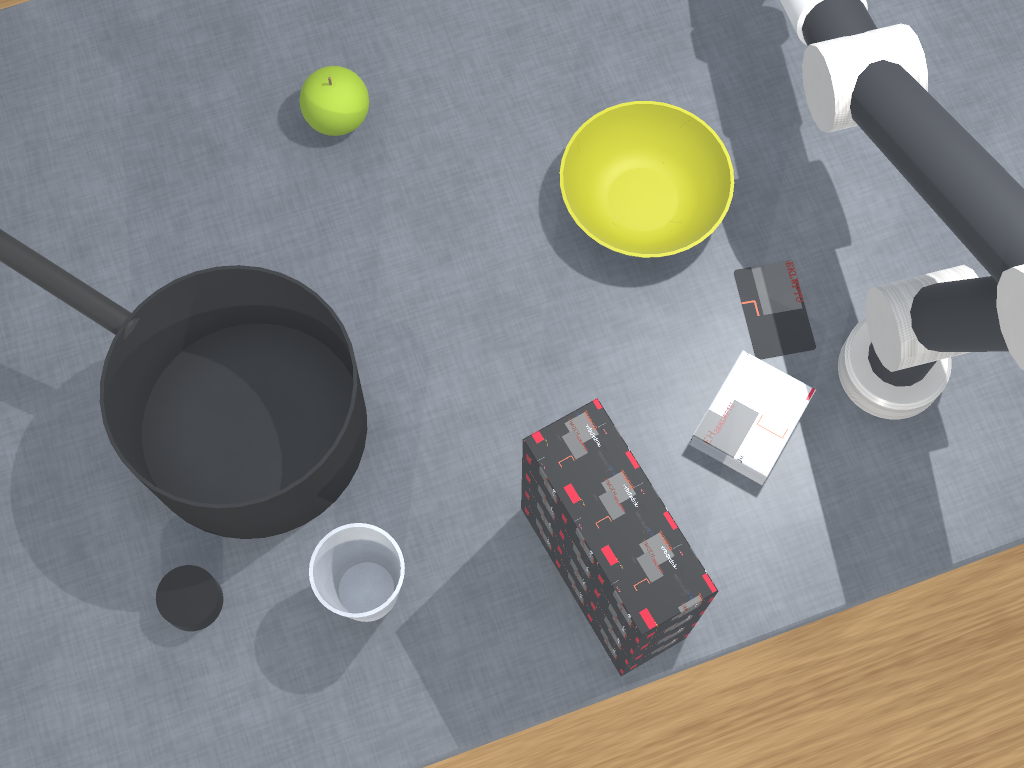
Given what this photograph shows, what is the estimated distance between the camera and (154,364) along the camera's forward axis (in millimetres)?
1229

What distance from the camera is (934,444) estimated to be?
1234 millimetres

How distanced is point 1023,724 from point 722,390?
1115 mm

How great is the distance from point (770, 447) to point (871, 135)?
27.4 centimetres

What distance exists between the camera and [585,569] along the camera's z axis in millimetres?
1062

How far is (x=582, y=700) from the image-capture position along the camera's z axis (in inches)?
45.82

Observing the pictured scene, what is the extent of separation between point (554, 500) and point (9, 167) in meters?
0.629

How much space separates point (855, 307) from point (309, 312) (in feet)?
1.556

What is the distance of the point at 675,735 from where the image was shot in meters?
2.060

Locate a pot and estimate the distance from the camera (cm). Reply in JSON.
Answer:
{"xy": [224, 393], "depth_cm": 124.5}

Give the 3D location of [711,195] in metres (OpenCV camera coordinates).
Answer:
(0.176, -0.167, 1.287)

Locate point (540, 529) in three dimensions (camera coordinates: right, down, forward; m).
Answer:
(0.023, 0.117, 1.172)

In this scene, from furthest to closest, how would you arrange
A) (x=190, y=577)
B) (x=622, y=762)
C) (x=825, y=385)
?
(x=622, y=762) > (x=825, y=385) > (x=190, y=577)

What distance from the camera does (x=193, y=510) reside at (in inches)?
44.12

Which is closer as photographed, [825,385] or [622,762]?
[825,385]

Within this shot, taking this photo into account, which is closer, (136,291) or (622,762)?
(136,291)

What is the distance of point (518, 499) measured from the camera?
3.997ft

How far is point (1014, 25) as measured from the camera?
1369 mm

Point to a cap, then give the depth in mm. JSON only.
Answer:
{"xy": [189, 598], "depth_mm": 1167}
